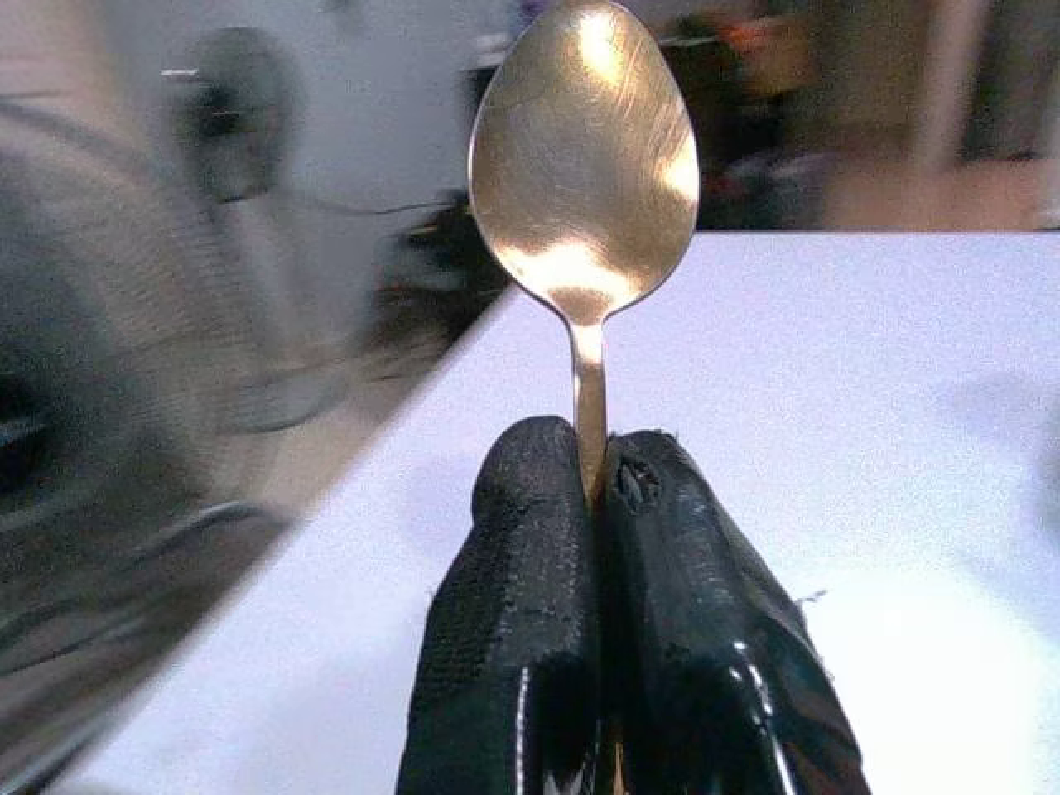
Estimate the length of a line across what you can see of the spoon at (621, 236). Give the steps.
Actual size ~ 3.4 cm
Edges: (514, 279), (696, 207)
Size in the image = sqrt((696 - 514)**2 + (279 - 207)**2) = 196 px
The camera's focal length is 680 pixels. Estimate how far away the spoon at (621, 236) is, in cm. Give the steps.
Distance from the camera = focal length * actual size / size in the image = 680 * 3.4 / 196 = 11.8 cm
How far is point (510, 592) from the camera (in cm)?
6.2
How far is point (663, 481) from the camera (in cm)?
7.5
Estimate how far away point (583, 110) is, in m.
0.12
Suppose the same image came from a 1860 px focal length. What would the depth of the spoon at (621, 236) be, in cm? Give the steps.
Distance from the camera = focal length * actual size / size in the image = 1860 * 3.4 / 196 = 32.3 cm
